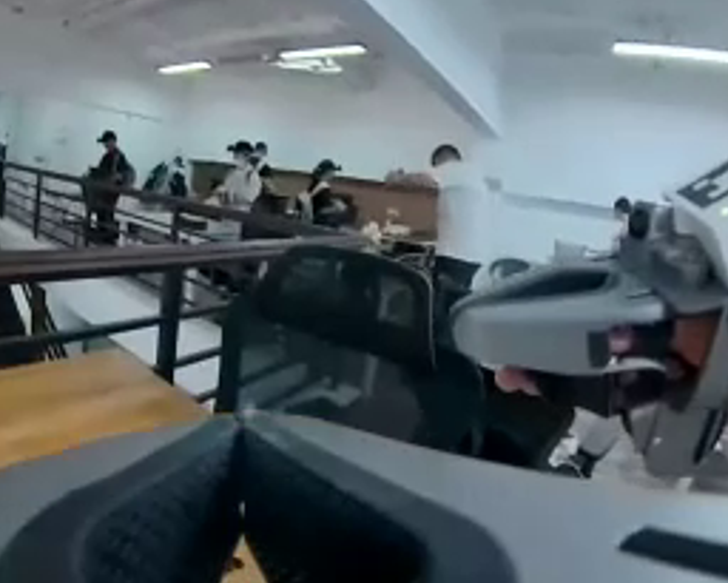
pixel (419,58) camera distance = 2.73 m
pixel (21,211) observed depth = 4.56 m
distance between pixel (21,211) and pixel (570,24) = 7.51 m
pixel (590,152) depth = 5.36 m
